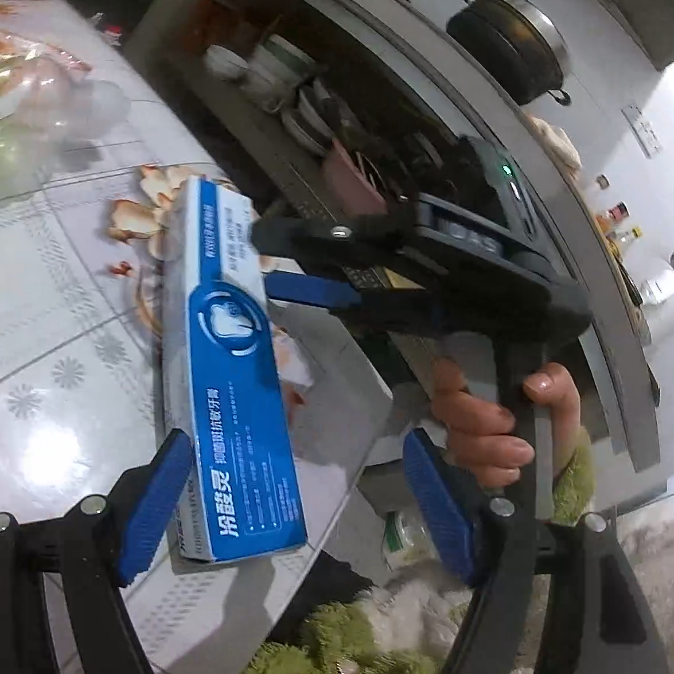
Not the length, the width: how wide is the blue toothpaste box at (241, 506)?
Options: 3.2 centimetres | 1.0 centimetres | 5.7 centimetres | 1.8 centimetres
5.7 centimetres
